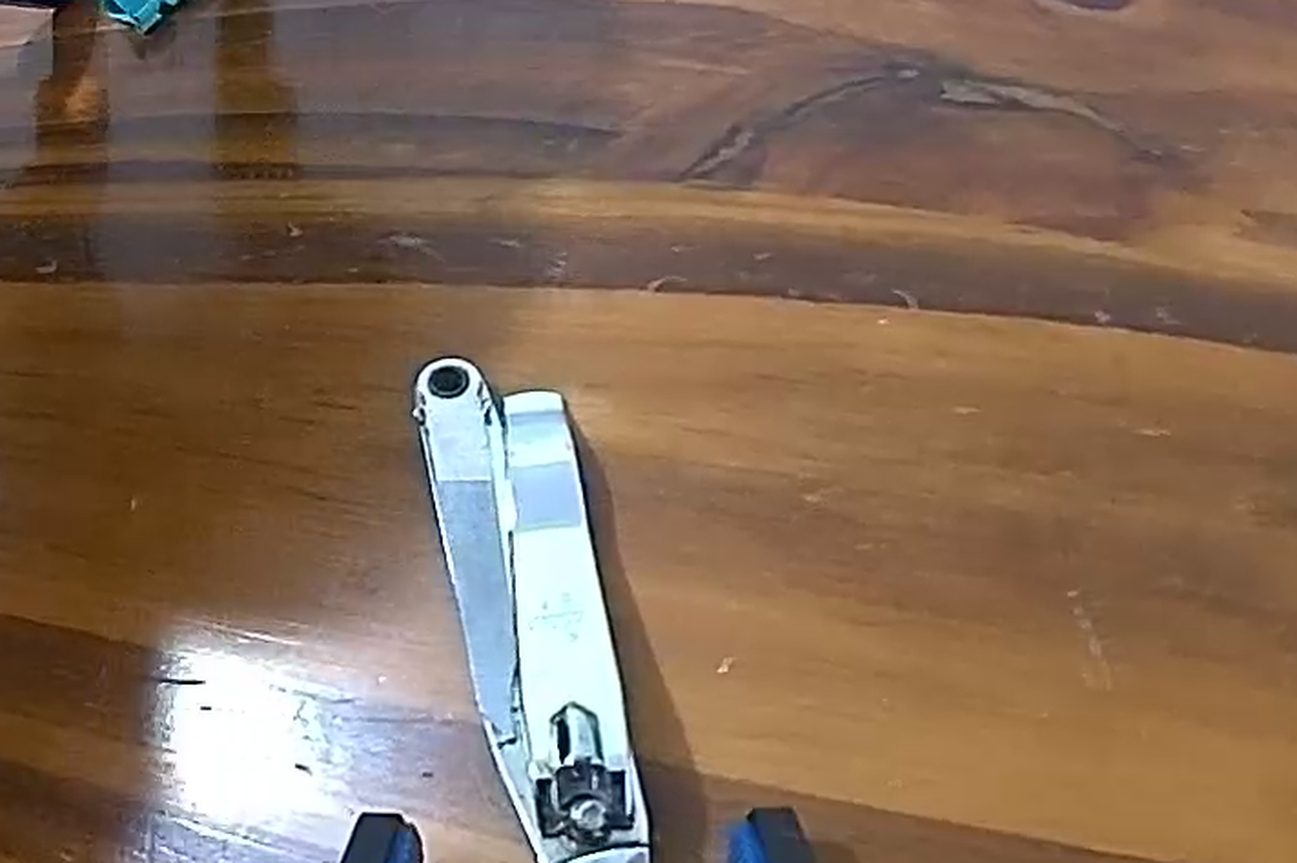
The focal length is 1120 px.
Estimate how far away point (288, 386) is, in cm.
16.6
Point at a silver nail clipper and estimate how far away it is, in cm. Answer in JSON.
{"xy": [505, 472], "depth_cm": 14.8}
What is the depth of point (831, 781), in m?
0.13
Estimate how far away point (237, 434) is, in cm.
16.4
